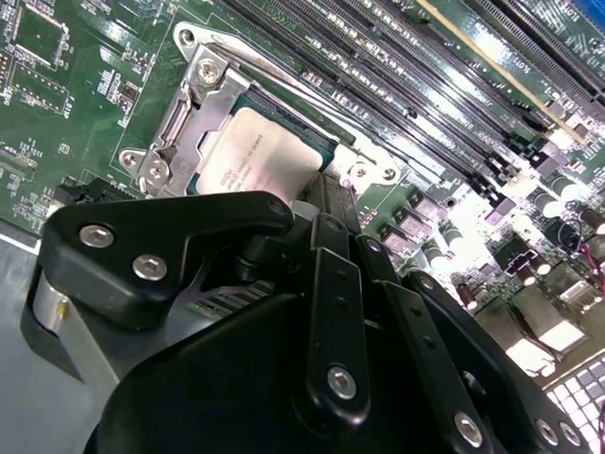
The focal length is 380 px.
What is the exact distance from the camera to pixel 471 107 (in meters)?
0.143

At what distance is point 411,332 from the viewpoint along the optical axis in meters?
0.083

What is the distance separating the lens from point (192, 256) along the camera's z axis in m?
0.092

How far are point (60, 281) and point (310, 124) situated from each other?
0.102 meters

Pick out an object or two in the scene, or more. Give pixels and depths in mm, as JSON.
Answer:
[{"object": "cpu", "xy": [260, 152], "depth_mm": 148}]

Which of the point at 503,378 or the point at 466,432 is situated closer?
the point at 466,432

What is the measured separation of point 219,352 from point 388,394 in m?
0.035

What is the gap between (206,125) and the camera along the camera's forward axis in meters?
0.144

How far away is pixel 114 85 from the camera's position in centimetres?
14.4

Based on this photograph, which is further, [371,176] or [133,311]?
[371,176]

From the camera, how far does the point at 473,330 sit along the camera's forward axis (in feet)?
0.339

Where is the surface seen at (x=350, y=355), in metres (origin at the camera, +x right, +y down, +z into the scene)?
(0.009, 0.024, 0.070)

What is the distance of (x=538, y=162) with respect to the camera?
139mm

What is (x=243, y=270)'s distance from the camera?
10.8 cm

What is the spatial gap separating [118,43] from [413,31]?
0.107 metres

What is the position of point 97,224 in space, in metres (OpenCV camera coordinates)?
(-0.041, 0.000, 0.076)

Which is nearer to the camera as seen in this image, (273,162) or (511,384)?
(511,384)

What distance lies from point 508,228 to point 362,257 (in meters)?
0.097
